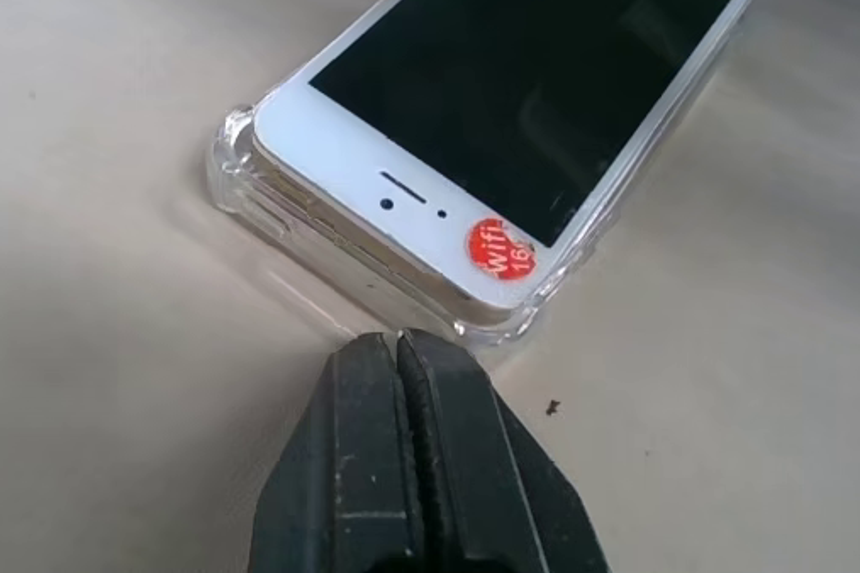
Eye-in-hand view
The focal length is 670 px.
Range to the small red sticker at (499, 248)?
A. 7.0 cm
B. 24.0 cm
C. 15.9 cm
D. 10.5 cm
D

I'd like the real length of the small red sticker at (499, 248), please.
1.1 cm.

